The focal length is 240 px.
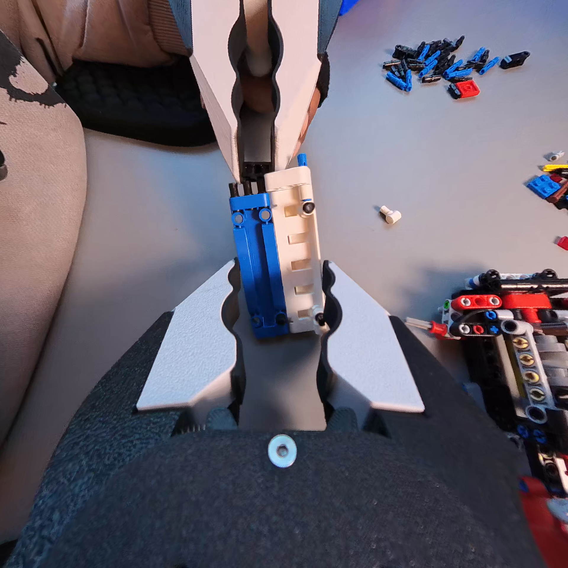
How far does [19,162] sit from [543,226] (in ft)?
1.28

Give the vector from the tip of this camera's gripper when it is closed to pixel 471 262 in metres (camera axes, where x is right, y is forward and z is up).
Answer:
(0.137, 0.021, 0.001)

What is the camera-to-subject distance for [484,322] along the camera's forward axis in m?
0.13

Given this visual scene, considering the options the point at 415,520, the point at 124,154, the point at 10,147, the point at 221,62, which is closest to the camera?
the point at 415,520

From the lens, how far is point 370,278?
0.569ft

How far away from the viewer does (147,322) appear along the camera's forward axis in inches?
6.68

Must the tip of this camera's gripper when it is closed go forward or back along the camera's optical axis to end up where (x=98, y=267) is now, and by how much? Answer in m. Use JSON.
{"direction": "forward", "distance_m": 0.033}

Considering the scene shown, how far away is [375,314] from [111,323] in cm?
17.8

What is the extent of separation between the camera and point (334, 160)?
21.0 centimetres

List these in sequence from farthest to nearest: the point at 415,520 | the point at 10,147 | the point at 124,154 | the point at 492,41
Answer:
1. the point at 492,41
2. the point at 124,154
3. the point at 10,147
4. the point at 415,520

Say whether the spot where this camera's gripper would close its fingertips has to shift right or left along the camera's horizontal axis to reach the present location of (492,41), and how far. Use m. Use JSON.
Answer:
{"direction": "right", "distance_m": 0.218}

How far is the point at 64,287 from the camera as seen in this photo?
0.18 metres

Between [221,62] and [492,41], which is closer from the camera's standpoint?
[221,62]

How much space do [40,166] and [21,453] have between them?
0.654ft

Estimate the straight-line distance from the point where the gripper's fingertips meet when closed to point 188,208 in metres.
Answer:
0.10

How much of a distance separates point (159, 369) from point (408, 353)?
77 mm

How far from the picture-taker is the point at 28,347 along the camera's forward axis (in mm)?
162

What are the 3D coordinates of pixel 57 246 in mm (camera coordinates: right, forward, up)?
(-173, 182, 28)

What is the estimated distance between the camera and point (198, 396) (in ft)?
0.21

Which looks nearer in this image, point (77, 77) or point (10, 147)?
point (10, 147)

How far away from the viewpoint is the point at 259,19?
0.14 m

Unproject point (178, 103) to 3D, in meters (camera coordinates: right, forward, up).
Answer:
(-0.096, 0.216, 0.164)

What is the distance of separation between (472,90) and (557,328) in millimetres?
231

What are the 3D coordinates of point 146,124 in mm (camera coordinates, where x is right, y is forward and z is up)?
(-122, 212, 142)

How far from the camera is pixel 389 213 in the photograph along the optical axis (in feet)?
0.60

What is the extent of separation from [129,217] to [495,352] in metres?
0.27

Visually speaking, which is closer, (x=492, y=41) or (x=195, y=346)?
(x=195, y=346)
